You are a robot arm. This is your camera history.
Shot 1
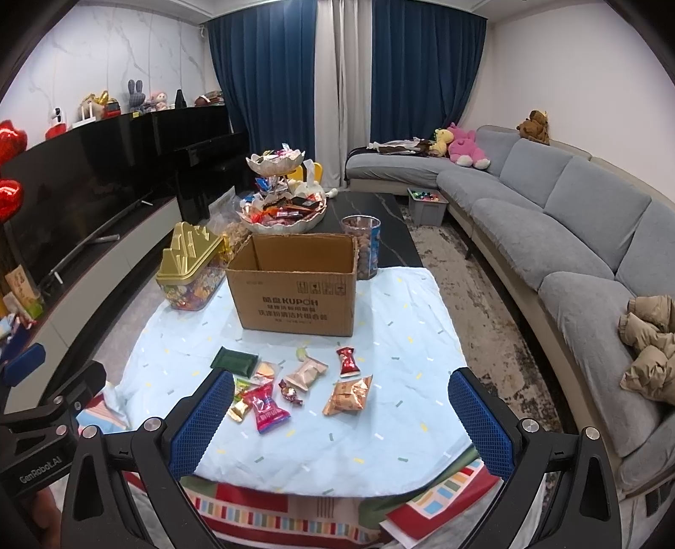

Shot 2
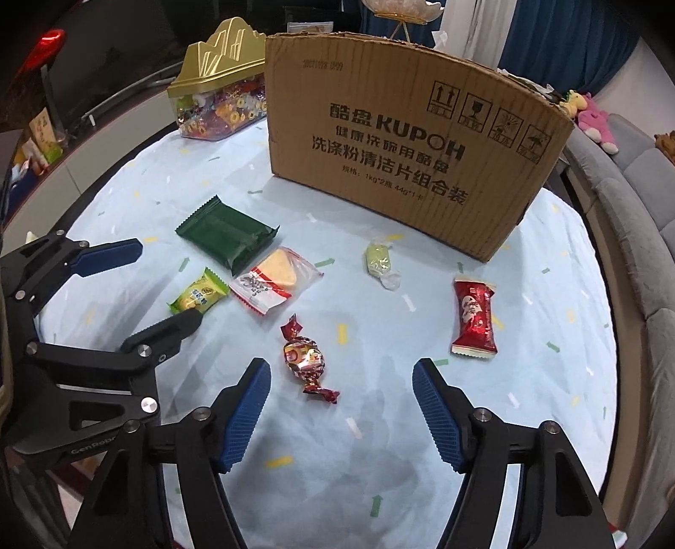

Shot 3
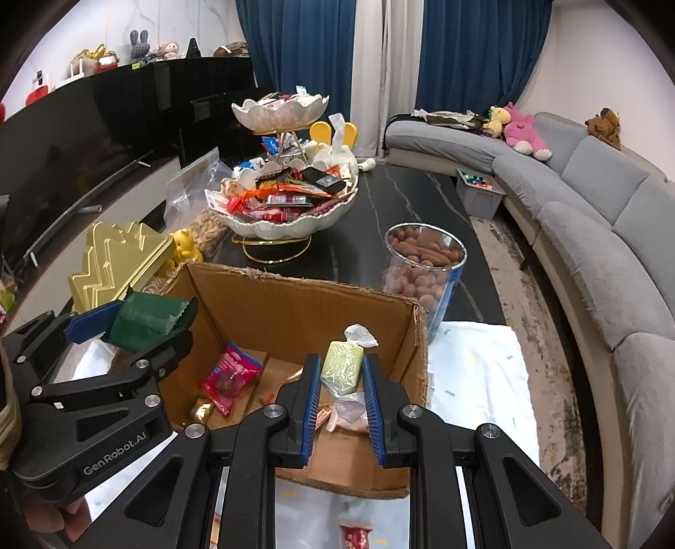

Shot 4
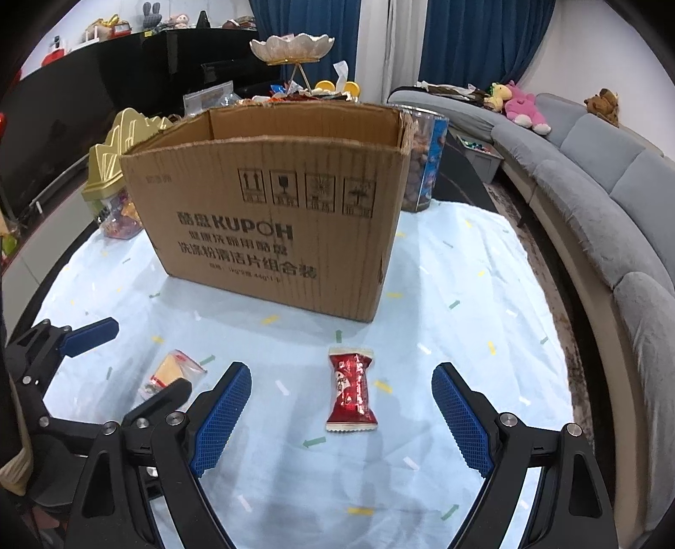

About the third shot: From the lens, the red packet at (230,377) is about 25.5 cm away.
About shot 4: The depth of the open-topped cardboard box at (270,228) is 16.9 cm.
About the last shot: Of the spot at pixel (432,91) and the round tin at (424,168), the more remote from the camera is the spot at pixel (432,91).
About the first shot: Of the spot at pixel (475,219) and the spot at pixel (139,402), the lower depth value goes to the spot at pixel (139,402).
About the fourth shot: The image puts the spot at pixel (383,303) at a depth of 23.9 cm.
